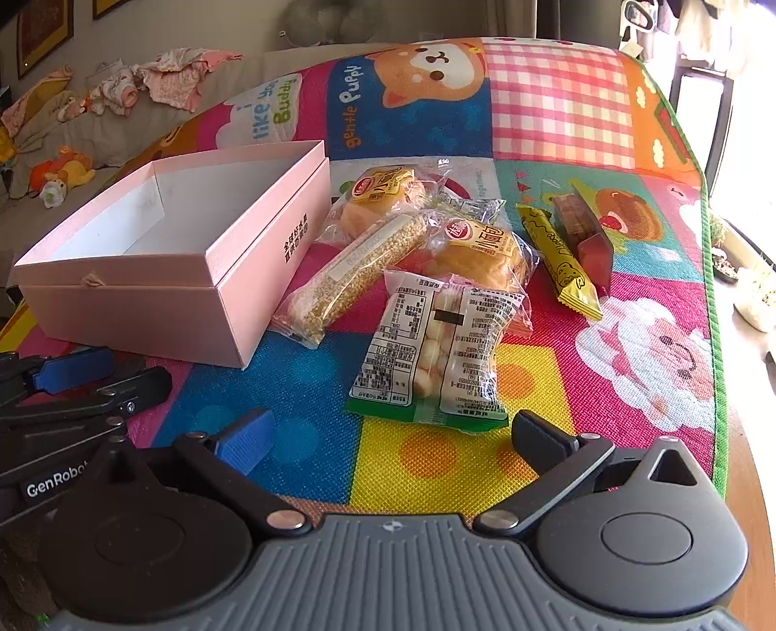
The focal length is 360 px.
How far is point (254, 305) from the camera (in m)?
0.179
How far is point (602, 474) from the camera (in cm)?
7.5
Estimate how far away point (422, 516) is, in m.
0.058
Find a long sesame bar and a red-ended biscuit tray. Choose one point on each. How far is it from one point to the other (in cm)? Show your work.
Long sesame bar: pixel (354, 272), depth: about 18.7 cm
Red-ended biscuit tray: pixel (585, 233), depth: about 23.9 cm
Offset across the image: about 16.9 cm
Depth offset = 23.9 - 18.7 = 5.2 cm
Straight-line distance = sqrt(offset across the image^2 + depth offset^2) = sqrt(16.9^2 + 5.2^2) = 17.7 cm
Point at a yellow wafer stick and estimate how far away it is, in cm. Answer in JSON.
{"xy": [558, 262], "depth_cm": 22.6}
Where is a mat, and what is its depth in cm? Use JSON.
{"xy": [558, 112], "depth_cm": 34.6}
